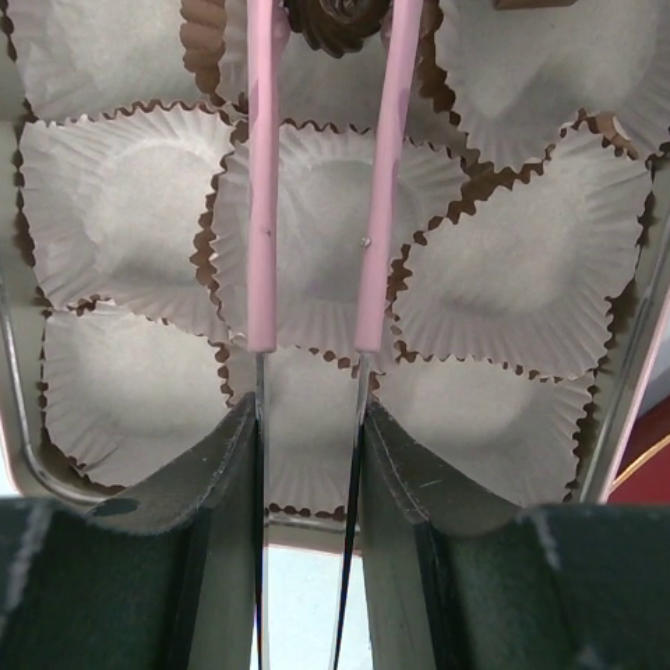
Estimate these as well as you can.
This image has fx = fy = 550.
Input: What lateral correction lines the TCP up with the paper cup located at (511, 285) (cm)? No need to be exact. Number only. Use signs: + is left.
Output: -7
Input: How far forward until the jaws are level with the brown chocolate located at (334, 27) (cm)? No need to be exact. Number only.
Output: 6
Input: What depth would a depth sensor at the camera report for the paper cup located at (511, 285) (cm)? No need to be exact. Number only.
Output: 18
